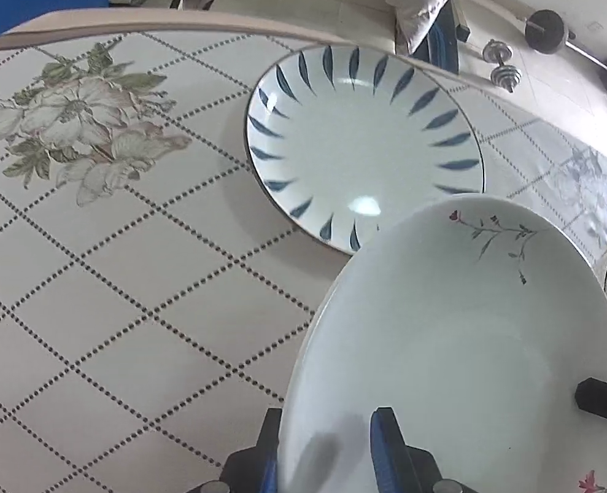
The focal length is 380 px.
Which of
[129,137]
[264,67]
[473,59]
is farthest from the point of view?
[473,59]

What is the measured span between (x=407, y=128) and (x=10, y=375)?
13.22 inches

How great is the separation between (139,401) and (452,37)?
4.823 feet

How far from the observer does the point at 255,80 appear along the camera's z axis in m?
0.267

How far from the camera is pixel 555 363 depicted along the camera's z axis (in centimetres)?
14.8

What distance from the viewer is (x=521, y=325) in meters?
0.150

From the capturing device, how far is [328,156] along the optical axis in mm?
262

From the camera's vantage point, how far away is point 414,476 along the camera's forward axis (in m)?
0.071

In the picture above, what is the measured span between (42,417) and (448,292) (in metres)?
0.239

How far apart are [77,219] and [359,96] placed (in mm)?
220

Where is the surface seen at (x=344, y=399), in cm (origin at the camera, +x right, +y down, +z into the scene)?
(1.3, 4.9, 11.4)

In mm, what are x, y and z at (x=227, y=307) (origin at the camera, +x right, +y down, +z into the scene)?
(-46, 36, 221)

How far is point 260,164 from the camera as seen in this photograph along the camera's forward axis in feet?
0.737

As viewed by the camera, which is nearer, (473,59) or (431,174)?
(431,174)

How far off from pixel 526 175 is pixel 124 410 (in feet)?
1.245

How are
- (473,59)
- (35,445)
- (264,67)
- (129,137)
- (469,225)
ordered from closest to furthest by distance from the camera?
1. (469,225)
2. (35,445)
3. (129,137)
4. (264,67)
5. (473,59)

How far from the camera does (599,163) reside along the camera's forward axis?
36.3 cm

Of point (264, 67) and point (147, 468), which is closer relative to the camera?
point (147, 468)

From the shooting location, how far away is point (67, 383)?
0.609ft

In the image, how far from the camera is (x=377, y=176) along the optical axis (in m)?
0.268

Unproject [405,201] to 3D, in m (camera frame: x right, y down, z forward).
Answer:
(0.073, -0.035, 0.267)

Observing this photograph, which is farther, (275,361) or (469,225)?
(275,361)

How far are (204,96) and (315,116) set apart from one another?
82 millimetres
